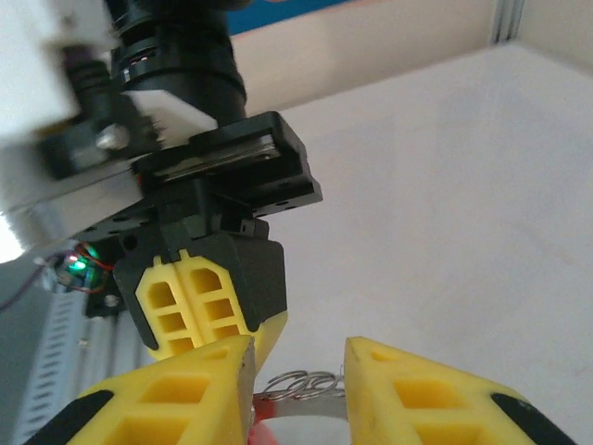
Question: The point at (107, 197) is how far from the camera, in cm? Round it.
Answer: 9 centimetres

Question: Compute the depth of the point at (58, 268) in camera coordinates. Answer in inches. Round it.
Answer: 18 inches

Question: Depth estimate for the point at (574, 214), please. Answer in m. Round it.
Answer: 0.38 metres

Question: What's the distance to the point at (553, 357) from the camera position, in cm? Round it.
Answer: 29 centimetres

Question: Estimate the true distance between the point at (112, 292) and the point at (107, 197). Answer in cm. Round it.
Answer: 37 centimetres

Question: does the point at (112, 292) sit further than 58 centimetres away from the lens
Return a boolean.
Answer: False

